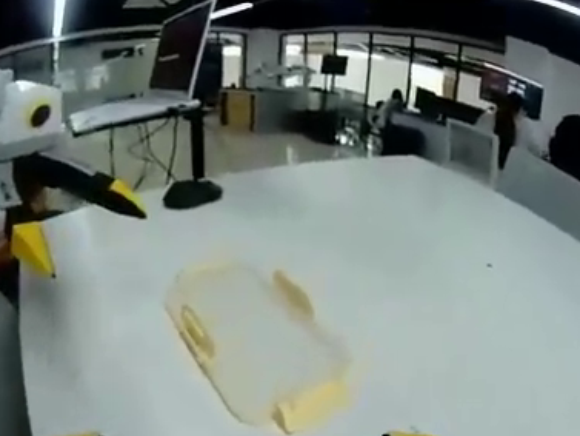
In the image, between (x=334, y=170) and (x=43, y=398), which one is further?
(x=334, y=170)

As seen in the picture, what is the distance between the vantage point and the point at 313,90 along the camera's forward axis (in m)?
5.04

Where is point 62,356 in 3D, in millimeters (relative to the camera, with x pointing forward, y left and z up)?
(215, 199, -115)

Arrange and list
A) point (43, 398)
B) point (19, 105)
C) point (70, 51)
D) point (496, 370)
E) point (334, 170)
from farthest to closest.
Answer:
point (70, 51) → point (334, 170) → point (496, 370) → point (19, 105) → point (43, 398)

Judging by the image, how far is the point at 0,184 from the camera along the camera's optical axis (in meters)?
0.19

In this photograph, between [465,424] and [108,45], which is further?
[108,45]

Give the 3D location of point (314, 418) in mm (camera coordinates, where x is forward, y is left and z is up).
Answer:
(204, -22, -142)

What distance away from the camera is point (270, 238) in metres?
0.44

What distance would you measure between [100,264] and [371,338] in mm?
324

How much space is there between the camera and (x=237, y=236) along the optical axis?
440 millimetres

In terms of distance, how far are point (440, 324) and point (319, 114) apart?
195.26 inches

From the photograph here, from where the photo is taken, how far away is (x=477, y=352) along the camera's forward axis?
0.28 metres

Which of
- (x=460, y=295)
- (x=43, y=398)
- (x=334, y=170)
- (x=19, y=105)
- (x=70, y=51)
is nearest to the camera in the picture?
(x=43, y=398)

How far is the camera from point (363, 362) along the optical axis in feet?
0.84

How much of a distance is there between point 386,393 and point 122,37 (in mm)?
6107

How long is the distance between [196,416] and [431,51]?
5946 mm

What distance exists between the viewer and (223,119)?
516.9cm

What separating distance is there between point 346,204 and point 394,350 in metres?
0.35

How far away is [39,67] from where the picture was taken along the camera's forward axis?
3965 mm

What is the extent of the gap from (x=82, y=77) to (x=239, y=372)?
5.94m

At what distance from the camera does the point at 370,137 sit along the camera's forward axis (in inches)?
190.18

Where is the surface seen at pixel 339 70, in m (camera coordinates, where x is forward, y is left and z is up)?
(4.575, -0.799, 2.264)

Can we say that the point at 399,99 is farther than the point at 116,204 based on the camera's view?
Yes
